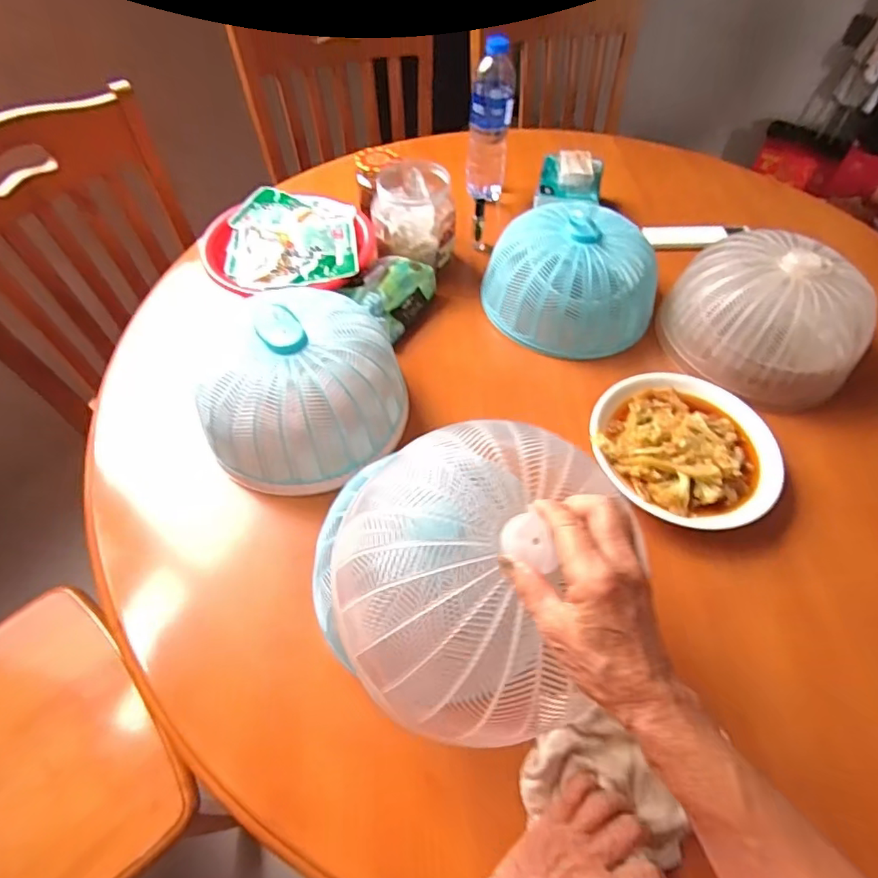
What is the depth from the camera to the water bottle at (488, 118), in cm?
87.0
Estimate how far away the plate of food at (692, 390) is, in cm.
62.7
